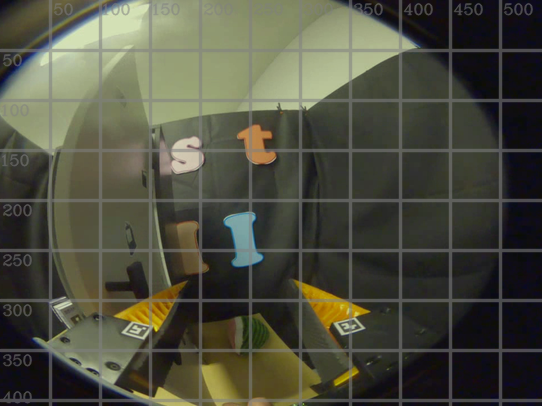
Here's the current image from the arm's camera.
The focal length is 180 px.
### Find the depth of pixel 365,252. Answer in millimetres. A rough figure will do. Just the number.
636

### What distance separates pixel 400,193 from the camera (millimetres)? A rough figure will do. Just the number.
509

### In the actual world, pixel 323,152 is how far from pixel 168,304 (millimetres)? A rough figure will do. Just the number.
936

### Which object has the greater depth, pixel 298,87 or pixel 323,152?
pixel 298,87

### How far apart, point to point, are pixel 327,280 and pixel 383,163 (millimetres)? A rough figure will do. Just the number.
653

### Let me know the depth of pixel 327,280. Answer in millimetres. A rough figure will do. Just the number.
812

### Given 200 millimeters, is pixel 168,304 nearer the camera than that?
yes

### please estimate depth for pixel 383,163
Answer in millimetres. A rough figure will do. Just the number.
568

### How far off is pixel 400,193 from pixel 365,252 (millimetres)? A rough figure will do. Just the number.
290

